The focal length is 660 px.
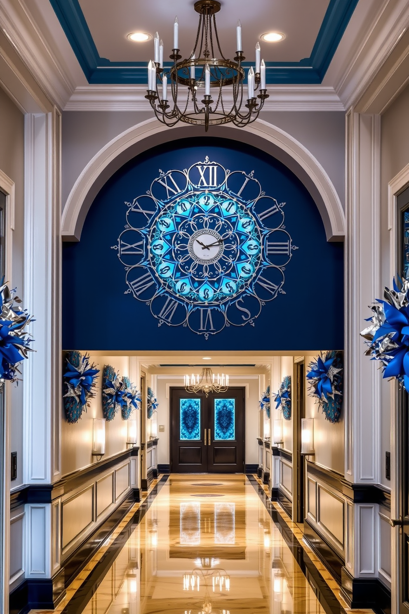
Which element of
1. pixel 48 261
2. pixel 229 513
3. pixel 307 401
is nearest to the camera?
pixel 48 261

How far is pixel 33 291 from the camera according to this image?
16.0ft

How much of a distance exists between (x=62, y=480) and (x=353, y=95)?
11.9 ft

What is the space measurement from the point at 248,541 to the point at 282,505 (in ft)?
9.49

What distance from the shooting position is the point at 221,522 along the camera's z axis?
28.9ft

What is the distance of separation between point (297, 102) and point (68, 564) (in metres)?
4.16

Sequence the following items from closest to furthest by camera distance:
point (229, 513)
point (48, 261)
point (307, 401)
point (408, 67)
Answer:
1. point (408, 67)
2. point (48, 261)
3. point (307, 401)
4. point (229, 513)

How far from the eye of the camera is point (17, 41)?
3900mm

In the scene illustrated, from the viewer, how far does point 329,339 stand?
5.21 metres

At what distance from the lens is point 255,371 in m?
15.4

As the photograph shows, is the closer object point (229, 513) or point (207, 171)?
point (207, 171)

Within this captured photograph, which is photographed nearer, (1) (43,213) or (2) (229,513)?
(1) (43,213)

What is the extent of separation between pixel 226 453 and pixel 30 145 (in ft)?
42.4

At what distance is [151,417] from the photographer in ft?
48.8

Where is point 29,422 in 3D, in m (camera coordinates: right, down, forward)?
(-1.26, 0.84, 4.77)

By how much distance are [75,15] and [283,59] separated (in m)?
1.57

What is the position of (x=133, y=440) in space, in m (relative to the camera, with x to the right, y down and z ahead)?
(-1.09, 2.05, 10.17)

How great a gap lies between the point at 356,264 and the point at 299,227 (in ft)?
2.03

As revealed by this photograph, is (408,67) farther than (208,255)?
No

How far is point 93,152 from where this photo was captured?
5.18 m

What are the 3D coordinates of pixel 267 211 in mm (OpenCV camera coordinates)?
(508, -763, 5305)

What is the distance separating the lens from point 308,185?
5219 mm

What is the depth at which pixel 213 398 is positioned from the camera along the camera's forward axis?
1686 centimetres
